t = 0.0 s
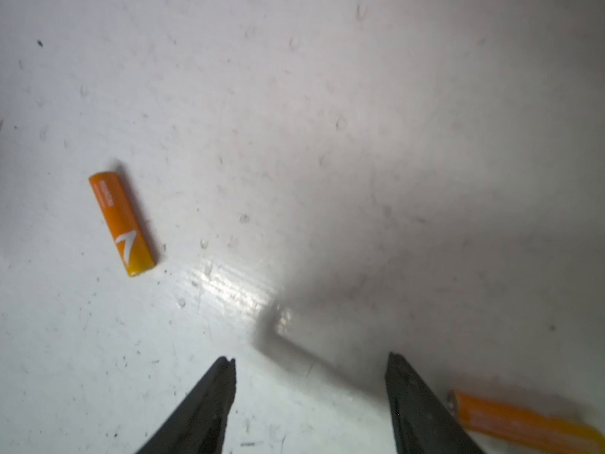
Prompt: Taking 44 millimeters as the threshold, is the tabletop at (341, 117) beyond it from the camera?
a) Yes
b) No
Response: a

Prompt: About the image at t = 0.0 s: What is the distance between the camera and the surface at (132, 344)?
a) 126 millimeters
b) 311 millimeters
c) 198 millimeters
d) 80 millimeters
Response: a

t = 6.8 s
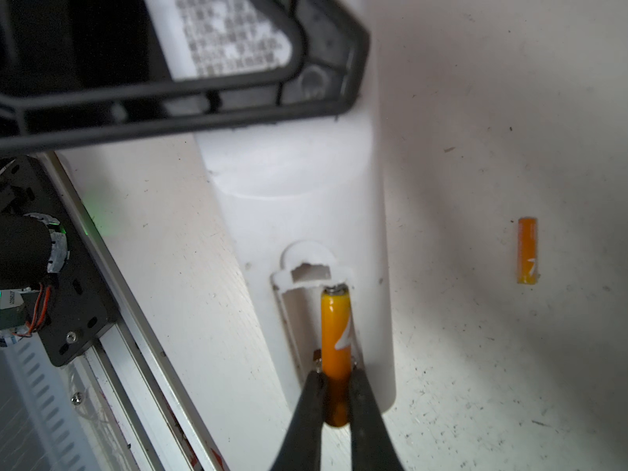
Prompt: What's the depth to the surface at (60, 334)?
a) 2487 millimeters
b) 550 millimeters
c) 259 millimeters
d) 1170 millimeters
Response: c

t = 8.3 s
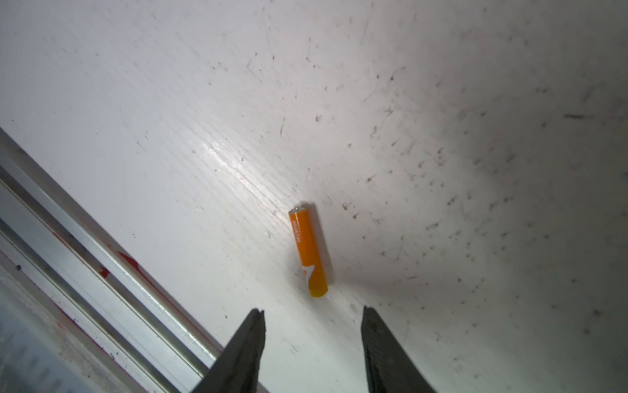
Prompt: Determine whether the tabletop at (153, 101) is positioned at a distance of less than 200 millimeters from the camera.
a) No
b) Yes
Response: b

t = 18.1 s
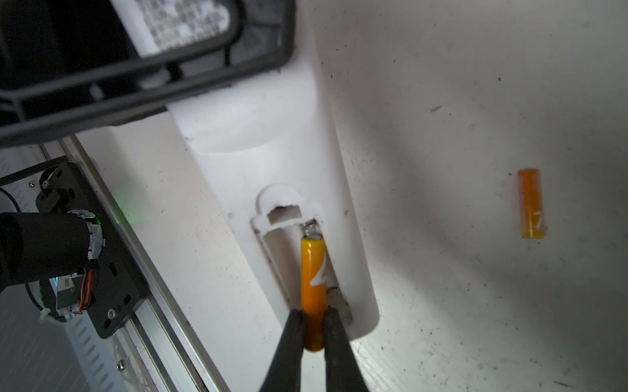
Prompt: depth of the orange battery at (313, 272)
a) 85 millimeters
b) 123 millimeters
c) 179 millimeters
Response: a

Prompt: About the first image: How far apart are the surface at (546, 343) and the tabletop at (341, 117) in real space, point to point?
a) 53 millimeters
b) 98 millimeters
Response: b

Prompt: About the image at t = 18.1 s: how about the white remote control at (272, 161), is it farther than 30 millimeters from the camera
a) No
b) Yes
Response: b

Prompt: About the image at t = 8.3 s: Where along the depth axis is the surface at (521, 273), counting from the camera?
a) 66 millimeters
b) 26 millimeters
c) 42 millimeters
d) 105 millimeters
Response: d

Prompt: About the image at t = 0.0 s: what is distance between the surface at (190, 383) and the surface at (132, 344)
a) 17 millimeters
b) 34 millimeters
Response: b

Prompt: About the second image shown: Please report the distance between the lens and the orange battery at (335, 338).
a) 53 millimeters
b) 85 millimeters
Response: b

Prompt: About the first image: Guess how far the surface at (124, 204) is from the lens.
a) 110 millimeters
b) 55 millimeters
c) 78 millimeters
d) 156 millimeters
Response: a

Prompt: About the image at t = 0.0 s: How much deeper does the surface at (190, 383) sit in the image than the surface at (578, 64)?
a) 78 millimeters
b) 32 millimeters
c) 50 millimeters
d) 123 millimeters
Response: c

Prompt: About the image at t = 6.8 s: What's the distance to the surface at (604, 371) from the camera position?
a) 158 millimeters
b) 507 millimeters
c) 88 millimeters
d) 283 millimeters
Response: a

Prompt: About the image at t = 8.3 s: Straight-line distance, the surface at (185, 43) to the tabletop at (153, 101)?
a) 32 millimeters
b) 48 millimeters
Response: a

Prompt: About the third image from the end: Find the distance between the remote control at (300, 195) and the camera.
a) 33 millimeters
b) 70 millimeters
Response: b

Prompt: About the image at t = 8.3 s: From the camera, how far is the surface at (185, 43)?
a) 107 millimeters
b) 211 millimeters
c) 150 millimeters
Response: a

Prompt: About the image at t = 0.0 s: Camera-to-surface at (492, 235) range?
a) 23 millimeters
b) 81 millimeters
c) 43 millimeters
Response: b

